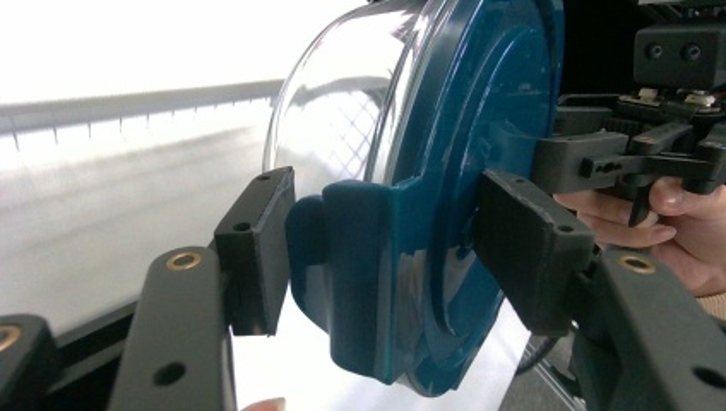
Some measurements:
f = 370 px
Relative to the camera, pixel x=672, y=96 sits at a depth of 8.0 in.
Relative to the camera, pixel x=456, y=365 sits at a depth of 5.6 in.
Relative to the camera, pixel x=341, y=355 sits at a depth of 3.8 in.
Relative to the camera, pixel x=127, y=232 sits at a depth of 12.0 in.
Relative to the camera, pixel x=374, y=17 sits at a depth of 5.4 in.
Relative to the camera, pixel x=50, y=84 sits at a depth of 13.9 in.
